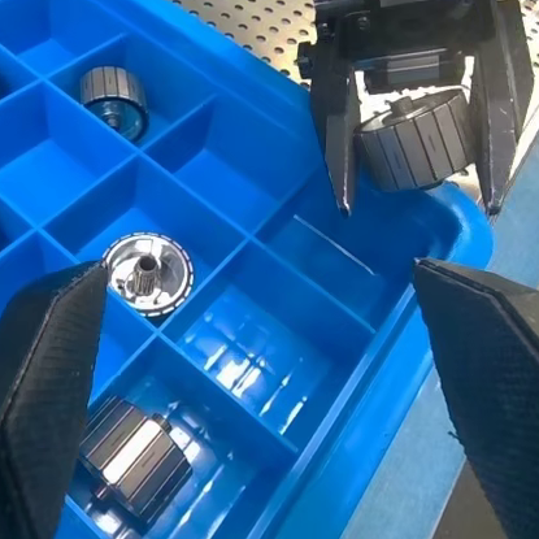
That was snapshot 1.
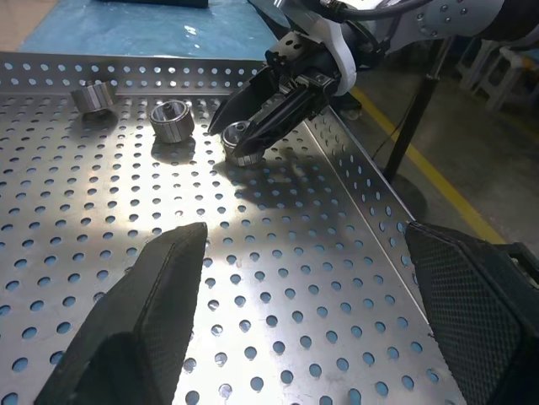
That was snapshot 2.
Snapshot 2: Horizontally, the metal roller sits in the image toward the left.
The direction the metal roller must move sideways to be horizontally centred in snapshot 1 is left.
